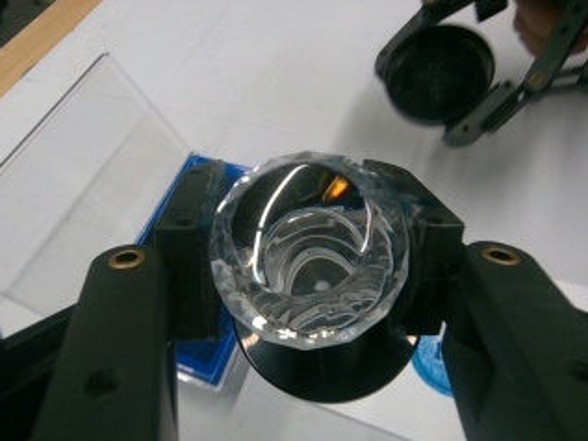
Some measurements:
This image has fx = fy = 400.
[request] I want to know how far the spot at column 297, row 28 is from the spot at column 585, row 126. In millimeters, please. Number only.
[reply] 246
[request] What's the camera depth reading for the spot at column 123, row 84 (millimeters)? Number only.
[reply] 237
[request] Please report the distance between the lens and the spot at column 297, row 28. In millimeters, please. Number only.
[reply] 377
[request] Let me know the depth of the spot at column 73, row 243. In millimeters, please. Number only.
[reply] 264
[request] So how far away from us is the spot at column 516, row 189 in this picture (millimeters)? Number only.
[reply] 263
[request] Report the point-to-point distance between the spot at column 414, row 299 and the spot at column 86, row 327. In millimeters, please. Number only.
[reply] 64
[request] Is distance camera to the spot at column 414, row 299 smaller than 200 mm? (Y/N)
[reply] Y.
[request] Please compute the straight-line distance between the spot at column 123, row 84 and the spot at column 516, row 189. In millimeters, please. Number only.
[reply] 254
